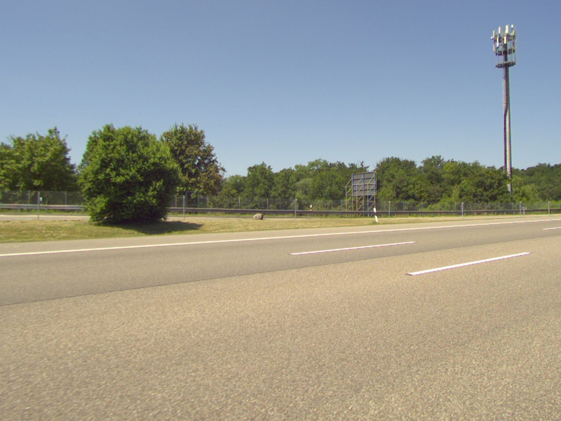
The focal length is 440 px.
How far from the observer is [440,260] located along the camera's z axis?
1056 cm

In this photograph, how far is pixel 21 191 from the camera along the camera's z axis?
3929cm

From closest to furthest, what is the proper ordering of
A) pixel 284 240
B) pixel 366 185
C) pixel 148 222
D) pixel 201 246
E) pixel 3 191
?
1. pixel 201 246
2. pixel 284 240
3. pixel 148 222
4. pixel 3 191
5. pixel 366 185

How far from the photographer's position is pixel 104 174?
873 inches

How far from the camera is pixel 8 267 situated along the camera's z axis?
29.6 ft

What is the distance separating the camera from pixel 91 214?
22473 millimetres

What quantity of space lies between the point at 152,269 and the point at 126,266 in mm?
781

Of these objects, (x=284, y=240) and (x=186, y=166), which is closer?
(x=284, y=240)

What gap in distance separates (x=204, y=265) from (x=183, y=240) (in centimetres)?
540

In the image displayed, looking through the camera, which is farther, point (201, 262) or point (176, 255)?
point (176, 255)

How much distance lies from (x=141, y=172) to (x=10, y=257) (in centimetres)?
1312

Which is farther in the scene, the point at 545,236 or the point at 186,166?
the point at 186,166

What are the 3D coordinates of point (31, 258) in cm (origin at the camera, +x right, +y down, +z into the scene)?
(-580, 108, 1020)

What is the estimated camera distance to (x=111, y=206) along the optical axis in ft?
76.9

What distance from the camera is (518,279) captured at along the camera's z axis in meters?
8.16

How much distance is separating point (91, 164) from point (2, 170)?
2409 cm

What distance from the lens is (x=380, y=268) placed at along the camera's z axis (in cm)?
944

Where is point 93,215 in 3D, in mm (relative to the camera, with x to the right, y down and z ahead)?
(-9753, 263, 22789)

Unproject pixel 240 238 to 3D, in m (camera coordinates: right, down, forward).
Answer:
(-1.45, 0.96, 15.85)

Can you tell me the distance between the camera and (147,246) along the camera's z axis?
42.9 feet

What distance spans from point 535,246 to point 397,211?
36.3m

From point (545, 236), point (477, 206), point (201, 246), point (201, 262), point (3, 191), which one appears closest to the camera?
point (201, 262)

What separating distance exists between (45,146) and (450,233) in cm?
3832
